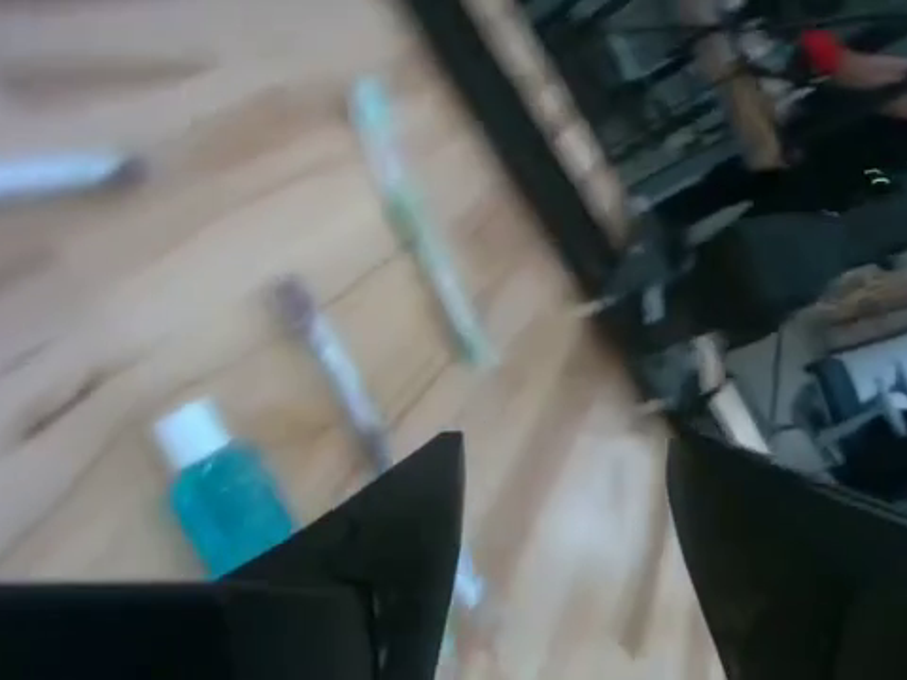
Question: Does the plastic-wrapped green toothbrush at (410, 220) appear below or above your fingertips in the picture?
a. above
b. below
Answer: a.

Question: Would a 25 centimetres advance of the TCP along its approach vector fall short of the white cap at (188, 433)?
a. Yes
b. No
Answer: b.

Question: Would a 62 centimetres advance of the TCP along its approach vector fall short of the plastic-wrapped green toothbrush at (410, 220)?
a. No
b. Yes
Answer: a.

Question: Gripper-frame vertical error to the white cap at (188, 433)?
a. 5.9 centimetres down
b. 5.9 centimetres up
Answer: a.

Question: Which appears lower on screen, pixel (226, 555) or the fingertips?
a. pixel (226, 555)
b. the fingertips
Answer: a.

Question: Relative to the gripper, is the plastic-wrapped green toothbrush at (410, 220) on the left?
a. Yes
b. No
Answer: a.

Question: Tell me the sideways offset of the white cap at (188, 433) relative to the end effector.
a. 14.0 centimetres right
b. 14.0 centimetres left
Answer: b.

